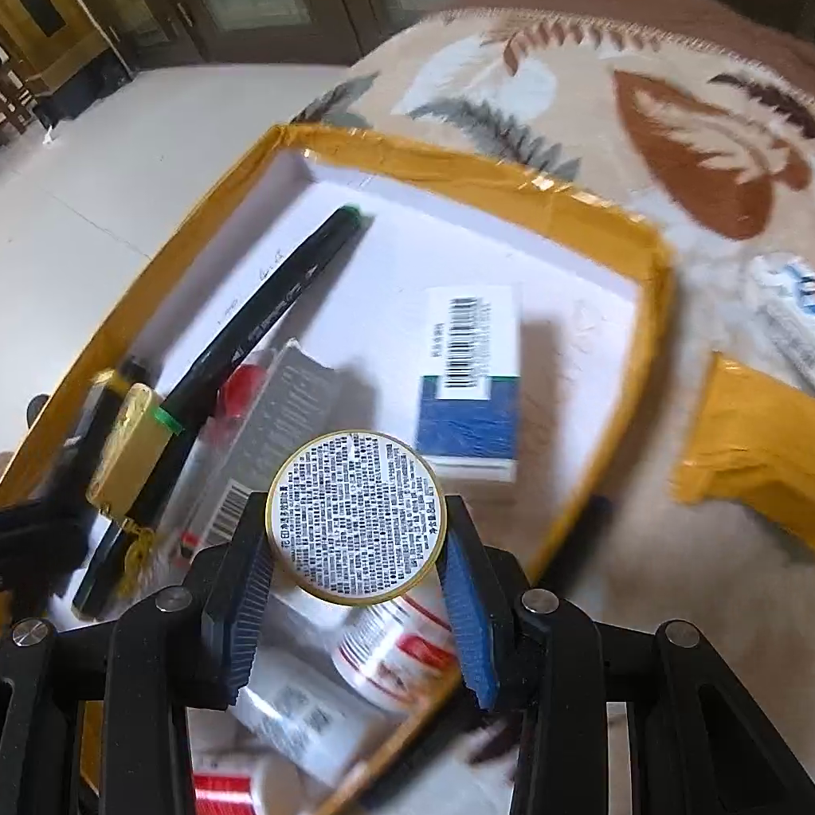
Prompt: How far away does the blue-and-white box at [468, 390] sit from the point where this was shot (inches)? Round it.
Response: Approximately 6 in.

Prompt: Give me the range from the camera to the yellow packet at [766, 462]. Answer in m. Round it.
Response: 0.12 m, roughly.

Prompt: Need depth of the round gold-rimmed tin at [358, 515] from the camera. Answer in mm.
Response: Depth: 109 mm.

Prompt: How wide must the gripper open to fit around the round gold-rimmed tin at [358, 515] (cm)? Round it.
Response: About 4 cm, judging by the image.

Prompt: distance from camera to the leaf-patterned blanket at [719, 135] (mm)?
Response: The leaf-patterned blanket at [719, 135] sits about 180 mm away.

